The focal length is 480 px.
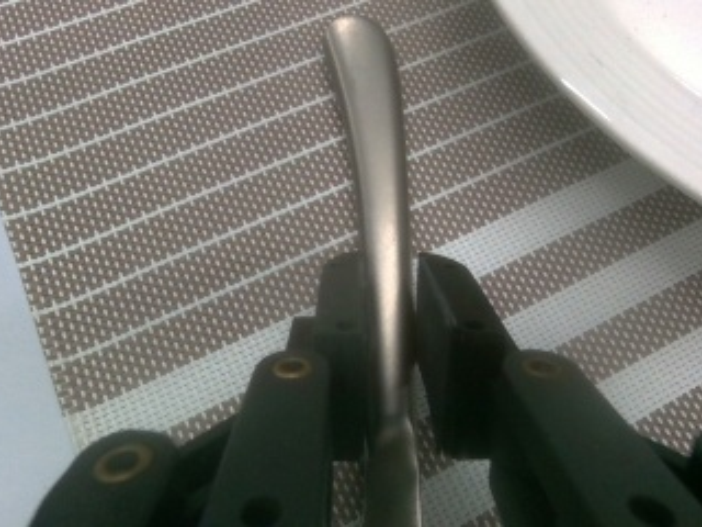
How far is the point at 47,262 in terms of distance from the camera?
111mm

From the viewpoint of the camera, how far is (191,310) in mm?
110

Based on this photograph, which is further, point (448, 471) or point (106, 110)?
point (106, 110)

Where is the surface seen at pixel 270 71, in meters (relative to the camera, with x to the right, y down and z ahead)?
(-0.022, -0.052, 0.129)

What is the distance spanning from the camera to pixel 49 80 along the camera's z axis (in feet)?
0.410

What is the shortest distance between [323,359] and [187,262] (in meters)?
0.056

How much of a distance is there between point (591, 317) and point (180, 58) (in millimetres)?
126

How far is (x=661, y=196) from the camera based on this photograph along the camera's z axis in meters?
0.125

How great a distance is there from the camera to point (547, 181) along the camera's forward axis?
0.125 m

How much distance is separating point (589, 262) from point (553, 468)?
0.260 ft

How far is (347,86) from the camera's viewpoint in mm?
121

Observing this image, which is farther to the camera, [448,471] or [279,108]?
[279,108]

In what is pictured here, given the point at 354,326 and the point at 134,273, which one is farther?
the point at 134,273

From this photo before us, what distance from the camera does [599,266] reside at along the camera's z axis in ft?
0.390

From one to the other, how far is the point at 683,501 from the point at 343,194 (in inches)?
3.53

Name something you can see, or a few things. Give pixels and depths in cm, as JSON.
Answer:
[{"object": "metal utensil handle", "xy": [378, 165], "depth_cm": 11.7}, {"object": "striped mat", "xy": [152, 198], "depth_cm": 11.7}]

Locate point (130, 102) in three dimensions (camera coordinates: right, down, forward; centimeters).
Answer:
(-5.8, -4.3, 12.4)

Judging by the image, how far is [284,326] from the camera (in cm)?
11.0
